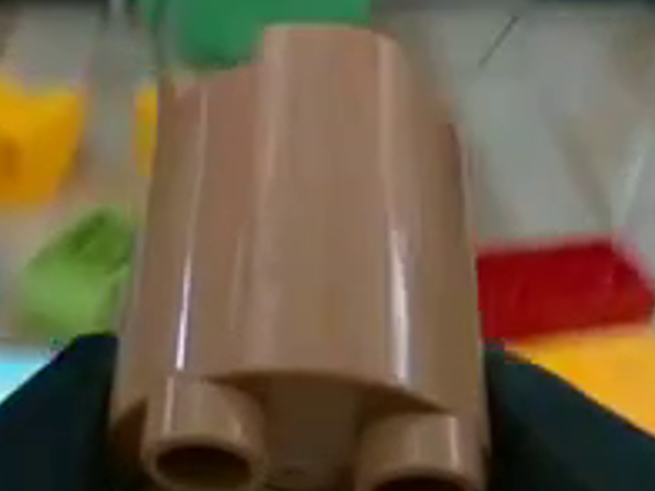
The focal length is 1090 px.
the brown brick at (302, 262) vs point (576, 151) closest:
brown brick at (302, 262)
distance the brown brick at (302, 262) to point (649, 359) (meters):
0.24
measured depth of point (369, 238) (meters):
0.09
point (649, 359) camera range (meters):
0.31
